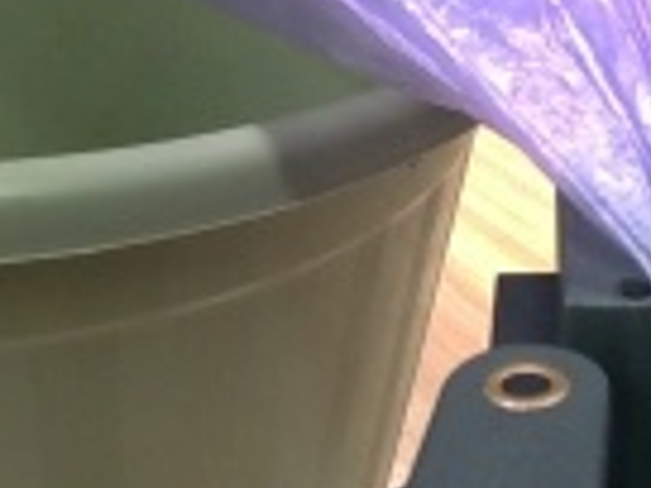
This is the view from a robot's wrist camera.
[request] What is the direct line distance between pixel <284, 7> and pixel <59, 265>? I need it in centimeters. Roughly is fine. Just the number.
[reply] 4
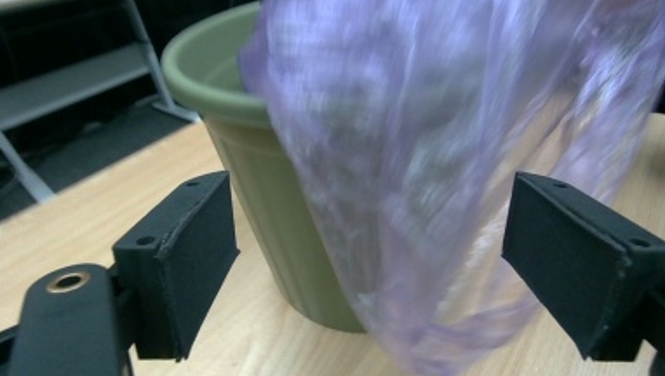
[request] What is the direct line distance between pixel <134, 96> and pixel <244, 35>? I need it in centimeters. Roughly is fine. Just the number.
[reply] 220
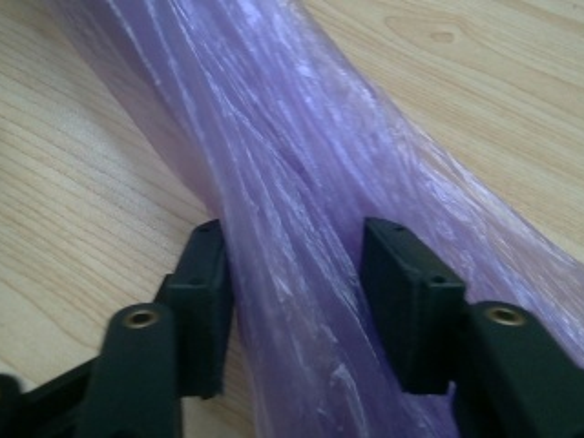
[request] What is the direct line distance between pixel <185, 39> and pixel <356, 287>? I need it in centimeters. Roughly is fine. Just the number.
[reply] 9
